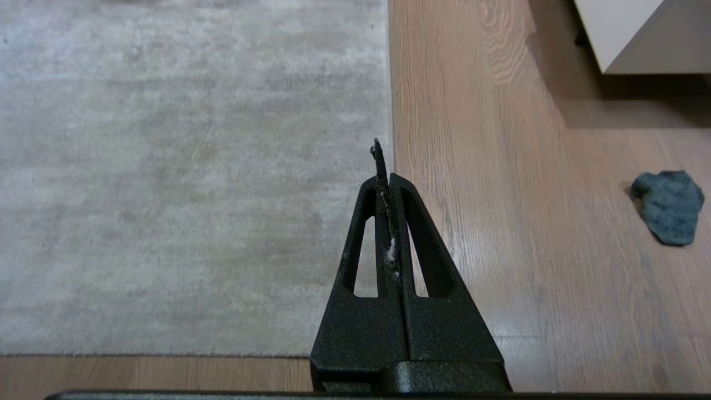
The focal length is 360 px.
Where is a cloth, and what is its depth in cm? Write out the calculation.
Pixel: (669, 206)
Edges: (666, 170), (668, 245)
Size in pixels = √((668 − 666)² + (245 − 170)²) = 75 px
Real size ≈ 16.1 cm
Depth = focal length × real size / size in pixels = 360 × 16.1 / 75 = 77.3 cm
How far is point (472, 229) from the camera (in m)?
0.76
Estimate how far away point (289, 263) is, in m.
0.73
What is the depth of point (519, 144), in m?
0.85
